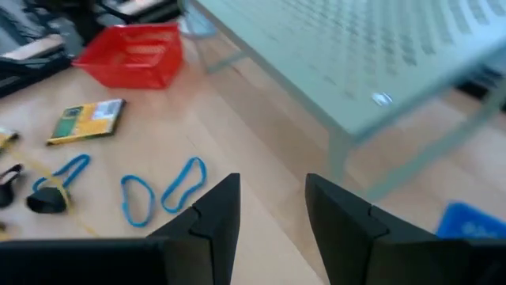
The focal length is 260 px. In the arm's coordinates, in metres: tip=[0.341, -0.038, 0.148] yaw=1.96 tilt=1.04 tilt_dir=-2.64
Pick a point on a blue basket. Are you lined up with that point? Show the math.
Blue basket: at (466, 222)
Spot straight below the gripper: (294, 270)
Offset right in the picture ≈ 0.130 m
Offset up in the picture ≈ 0.017 m
Picture right, in the arm's axes = (cos(yaw), sin(yaw)) = (cos(1.96), sin(1.96)) = (-0.379, 0.925)
Picture up, in the arm's axes = (-sin(yaw), cos(yaw)) = (-0.925, -0.379)
Move = offset right × picture right + offset up × picture up = 0.130 × (-0.379, 0.925) + 0.017 × (-0.925, -0.379) = (-0.065, 0.114) m
Goal = tip + move = (0.341, -0.038) + (-0.065, 0.114) = (0.276, 0.076) m
Distance to move = √((-0.065)² + 0.114²) = 0.131 m
Lined up (within 0.02 m)? 0.131 ≥ 0.02, so no
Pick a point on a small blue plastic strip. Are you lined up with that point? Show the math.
Small blue plastic strip: at (129, 177)
Spot straight below the gripper: (294, 270)
Offset right in the picture ≈ -0.195 m
Offset up in the picture ≈ 0.110 m
Picture right, in the arm's axes = (cos(yaw), sin(yaw)) = (cos(1.96), sin(1.96)) = (-0.379, 0.925)
Picture up, in the arm's axes = (-sin(yaw), cos(yaw)) = (-0.925, -0.379)
Move = offset right × picture right + offset up × picture up = -0.195 × (-0.379, 0.925) + 0.110 × (-0.925, -0.379) = (-0.028, -0.222) m
Goal = tip + move = (0.341, -0.038) + (-0.028, -0.222) = (0.313, -0.260) m
Distance to move = √((-0.028)² + (-0.222)²) = 0.224 m
Lined up (within 0.02 m)? 0.224 ≥ 0.02, so no
